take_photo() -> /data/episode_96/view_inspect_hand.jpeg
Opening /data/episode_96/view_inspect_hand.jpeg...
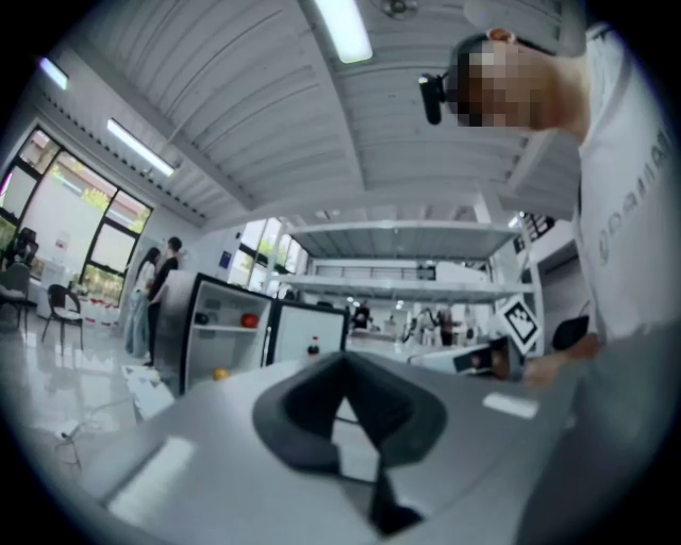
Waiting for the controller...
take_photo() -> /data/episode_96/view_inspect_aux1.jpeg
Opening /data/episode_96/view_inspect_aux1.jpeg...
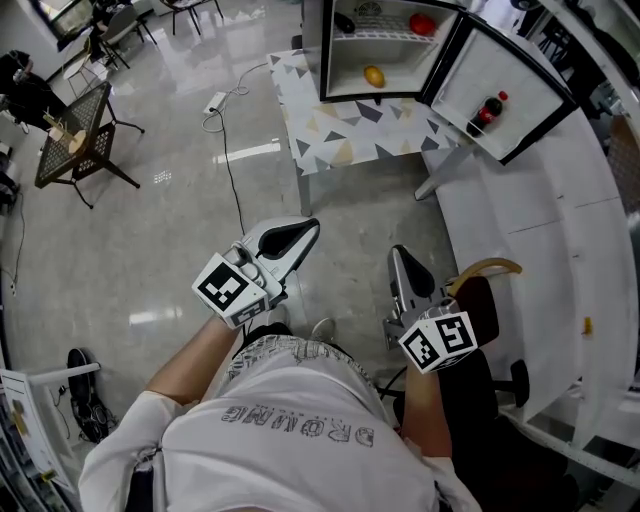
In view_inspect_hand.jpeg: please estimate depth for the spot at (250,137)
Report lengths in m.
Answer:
1.36 metres
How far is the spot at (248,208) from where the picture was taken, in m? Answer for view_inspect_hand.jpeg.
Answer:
2.41 metres
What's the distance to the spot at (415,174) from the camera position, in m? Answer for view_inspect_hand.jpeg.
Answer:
1.65 metres
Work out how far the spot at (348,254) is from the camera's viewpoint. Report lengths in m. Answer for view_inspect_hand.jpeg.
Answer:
1.70 metres
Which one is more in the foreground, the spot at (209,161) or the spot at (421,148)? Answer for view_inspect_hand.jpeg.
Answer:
The spot at (421,148)
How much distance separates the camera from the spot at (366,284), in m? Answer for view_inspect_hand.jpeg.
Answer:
0.98 metres
